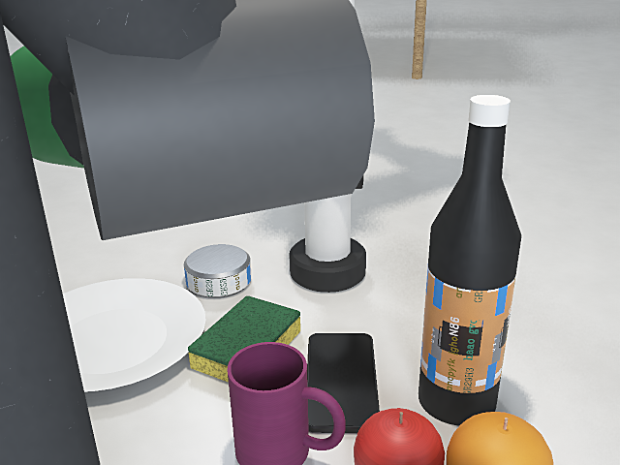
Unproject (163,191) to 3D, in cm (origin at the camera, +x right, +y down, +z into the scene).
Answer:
(-5.3, -1.5, 23.6)

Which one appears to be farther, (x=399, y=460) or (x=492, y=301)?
(x=492, y=301)

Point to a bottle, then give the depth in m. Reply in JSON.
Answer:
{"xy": [471, 277], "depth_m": 0.537}

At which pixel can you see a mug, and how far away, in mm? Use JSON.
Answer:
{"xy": [275, 412], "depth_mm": 527}

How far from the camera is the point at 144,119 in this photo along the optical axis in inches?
8.70

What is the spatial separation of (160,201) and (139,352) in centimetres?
51.3

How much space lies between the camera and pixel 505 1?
2.983m

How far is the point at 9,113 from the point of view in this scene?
21.0 centimetres

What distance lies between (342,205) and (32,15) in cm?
59.6

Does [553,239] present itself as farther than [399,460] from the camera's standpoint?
Yes

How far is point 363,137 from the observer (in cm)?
25.6

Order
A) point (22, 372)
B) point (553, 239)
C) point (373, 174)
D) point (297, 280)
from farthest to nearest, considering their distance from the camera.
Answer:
point (373, 174) > point (553, 239) > point (297, 280) > point (22, 372)

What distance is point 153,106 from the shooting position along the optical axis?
0.221 metres

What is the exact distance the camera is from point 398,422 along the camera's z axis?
1.707 ft

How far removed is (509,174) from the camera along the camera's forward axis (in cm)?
115.1

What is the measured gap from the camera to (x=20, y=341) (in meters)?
0.218

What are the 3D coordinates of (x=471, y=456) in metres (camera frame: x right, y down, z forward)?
(0.123, 0.170, 0.494)

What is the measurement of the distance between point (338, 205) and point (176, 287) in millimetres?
223

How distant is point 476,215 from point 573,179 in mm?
688
